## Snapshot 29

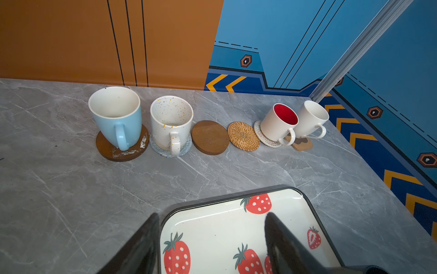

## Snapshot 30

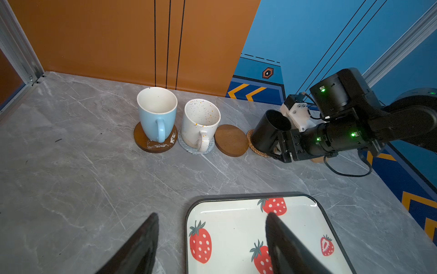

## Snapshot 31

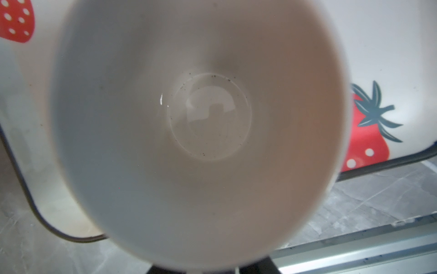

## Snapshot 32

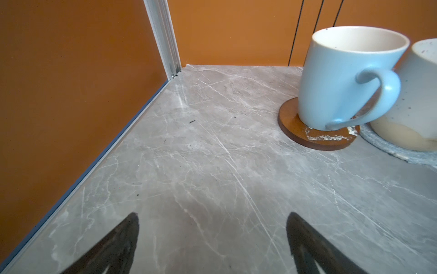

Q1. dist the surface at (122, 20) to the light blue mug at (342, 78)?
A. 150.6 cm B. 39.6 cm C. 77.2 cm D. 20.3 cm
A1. B

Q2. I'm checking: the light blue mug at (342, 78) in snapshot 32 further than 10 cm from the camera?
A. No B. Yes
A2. B

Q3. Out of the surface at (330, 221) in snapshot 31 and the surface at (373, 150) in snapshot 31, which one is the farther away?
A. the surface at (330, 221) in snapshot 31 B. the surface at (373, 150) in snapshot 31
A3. A

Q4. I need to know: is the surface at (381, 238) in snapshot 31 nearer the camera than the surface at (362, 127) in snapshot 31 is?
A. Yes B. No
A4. B

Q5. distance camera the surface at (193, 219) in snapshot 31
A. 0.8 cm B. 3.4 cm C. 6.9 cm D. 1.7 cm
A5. C

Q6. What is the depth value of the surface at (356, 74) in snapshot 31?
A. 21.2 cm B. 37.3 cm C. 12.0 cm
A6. C

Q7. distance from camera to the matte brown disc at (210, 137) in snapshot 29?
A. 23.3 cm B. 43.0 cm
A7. B

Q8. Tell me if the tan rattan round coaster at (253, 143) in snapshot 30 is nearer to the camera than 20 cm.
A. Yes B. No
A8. B

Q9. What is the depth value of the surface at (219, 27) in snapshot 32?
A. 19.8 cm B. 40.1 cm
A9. B

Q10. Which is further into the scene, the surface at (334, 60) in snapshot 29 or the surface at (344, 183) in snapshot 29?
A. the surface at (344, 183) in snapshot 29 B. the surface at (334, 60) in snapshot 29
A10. B

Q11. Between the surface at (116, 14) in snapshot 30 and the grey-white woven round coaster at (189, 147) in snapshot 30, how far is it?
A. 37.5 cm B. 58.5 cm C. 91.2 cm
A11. A

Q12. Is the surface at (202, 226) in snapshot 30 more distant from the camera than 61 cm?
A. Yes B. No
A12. B

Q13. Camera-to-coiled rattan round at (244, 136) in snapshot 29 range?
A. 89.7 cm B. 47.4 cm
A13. B

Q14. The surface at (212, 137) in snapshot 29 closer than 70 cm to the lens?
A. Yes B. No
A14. A

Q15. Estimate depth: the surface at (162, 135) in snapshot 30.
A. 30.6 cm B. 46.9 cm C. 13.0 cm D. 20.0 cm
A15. A

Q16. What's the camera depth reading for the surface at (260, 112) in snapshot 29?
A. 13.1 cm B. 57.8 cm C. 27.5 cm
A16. B

